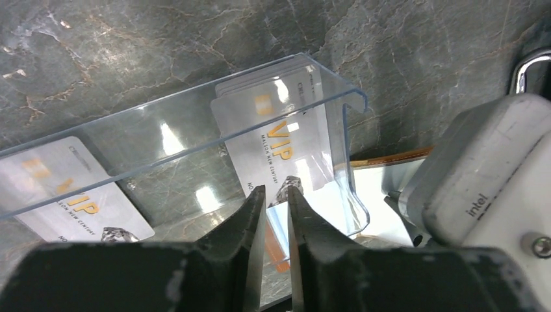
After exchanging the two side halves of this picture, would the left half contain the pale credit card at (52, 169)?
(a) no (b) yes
a
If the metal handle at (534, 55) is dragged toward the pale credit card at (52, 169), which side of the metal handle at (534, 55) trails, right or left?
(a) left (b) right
b
